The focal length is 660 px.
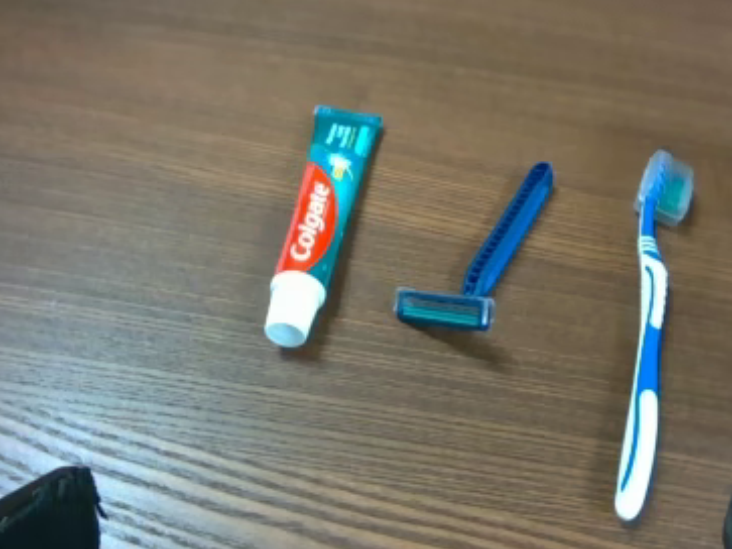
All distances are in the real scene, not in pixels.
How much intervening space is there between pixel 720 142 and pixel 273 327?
0.884 feet

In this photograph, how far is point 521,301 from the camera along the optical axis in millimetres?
274

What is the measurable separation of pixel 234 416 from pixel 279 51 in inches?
9.10

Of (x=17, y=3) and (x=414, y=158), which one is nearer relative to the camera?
(x=414, y=158)

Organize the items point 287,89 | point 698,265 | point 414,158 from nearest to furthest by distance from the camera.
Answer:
point 698,265 → point 414,158 → point 287,89

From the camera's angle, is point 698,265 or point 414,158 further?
point 414,158

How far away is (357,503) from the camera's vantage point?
0.721 ft

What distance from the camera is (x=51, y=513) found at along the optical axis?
87 millimetres

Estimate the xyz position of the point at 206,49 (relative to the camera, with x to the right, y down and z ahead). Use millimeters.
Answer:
(-91, -129, 382)

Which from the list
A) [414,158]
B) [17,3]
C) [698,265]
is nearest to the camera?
[698,265]

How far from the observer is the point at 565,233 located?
0.982 ft

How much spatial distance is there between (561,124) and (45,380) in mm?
275

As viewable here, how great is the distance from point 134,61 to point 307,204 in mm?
165

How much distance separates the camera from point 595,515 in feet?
0.713

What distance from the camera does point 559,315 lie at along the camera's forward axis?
270 millimetres

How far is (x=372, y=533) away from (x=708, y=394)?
0.142 metres

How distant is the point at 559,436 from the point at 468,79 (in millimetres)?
221

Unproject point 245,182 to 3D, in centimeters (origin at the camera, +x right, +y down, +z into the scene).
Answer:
(-5.6, -4.3, 31.4)

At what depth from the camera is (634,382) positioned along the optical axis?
240mm

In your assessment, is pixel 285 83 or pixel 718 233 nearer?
pixel 718 233

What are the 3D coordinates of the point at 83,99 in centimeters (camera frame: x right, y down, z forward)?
(-14.6, -9.1, 34.9)

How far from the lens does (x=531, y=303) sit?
27.3 cm

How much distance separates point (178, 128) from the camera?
337 mm
